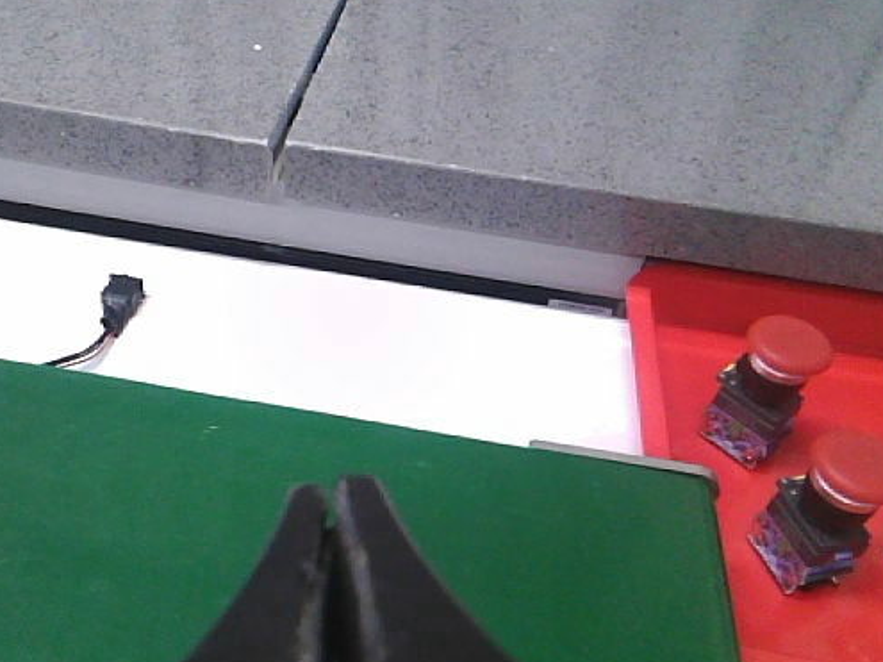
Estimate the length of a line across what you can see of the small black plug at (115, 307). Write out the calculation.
Actual span ~ 3.5 cm
Edge pixels: (105, 327), (132, 277)
Span in the image = sqrt((132 - 105)**2 + (327 - 277)**2) = 57 px
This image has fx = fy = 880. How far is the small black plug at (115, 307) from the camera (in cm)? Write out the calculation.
Depth = focal length * actual span / span in the image = 880 * 3.5 / 57 = 54.0 cm
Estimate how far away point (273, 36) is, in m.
0.582
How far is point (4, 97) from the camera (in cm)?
50.8
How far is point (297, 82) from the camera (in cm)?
53.7
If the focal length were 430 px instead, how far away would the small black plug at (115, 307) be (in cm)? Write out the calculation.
Depth = focal length * actual span / span in the image = 430 * 3.5 / 57 = 26.4 cm
